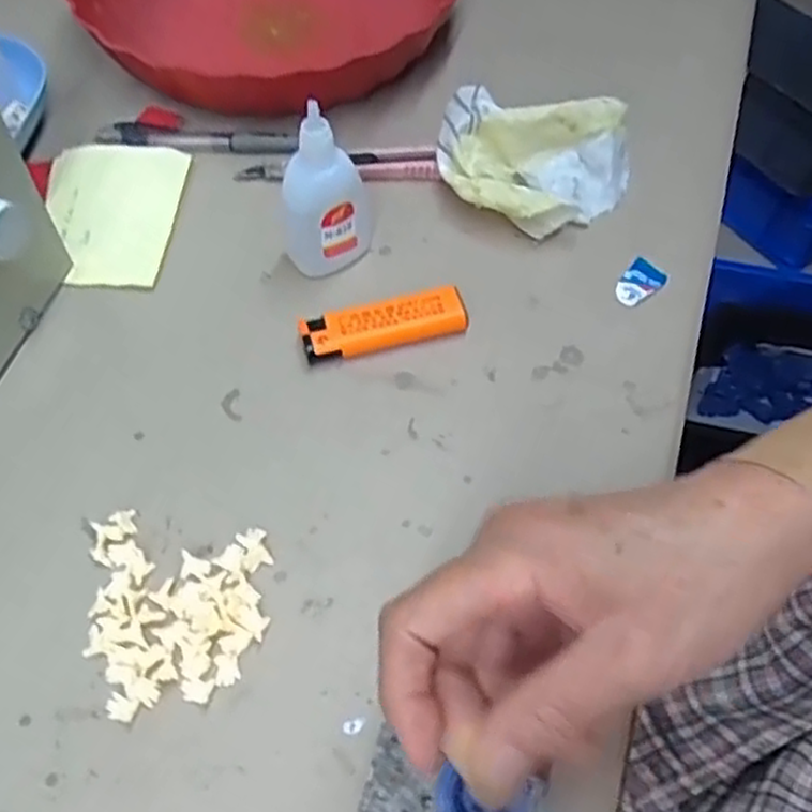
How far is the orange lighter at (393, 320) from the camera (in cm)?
39.4
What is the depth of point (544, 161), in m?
0.42
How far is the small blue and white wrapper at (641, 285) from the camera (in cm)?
42.2
